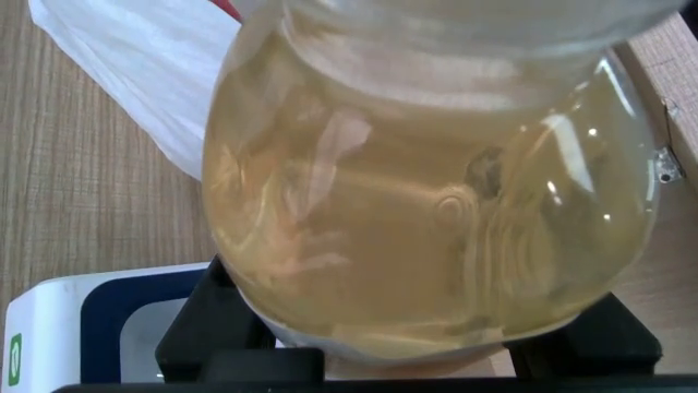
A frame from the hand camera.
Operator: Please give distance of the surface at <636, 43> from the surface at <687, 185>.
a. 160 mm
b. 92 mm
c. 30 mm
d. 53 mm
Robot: b. 92 mm
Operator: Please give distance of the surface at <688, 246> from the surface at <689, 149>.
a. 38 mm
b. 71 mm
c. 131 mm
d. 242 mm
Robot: b. 71 mm
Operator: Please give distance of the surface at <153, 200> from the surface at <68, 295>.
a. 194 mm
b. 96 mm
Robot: b. 96 mm
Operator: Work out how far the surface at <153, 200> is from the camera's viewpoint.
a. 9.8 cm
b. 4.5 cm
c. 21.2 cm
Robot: c. 21.2 cm
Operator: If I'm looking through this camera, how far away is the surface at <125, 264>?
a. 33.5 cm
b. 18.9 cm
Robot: b. 18.9 cm
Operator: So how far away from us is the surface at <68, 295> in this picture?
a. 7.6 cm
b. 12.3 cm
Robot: b. 12.3 cm
